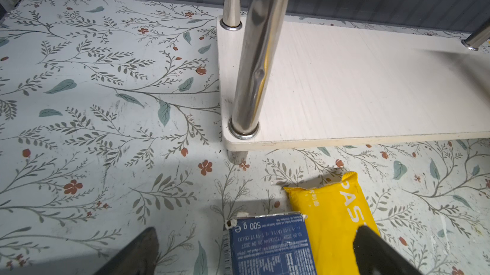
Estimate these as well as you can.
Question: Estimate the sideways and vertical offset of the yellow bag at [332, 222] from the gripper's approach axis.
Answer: Right 7.5 cm, down 8.3 cm

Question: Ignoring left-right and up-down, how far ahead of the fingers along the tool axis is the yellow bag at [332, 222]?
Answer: 7.2 cm

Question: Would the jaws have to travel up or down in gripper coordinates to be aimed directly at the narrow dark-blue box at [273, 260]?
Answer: Down

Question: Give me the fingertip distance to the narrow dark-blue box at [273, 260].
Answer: 9.2 cm

